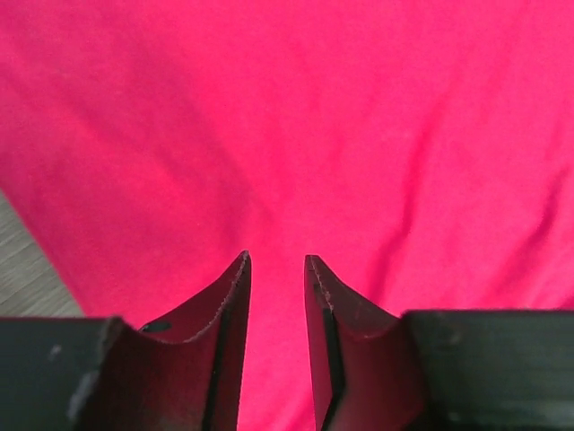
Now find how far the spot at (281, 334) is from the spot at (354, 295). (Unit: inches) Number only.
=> 5.6
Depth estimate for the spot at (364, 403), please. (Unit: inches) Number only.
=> 2.2
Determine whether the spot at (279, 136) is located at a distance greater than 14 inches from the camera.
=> No
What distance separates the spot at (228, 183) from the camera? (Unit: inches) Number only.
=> 7.8
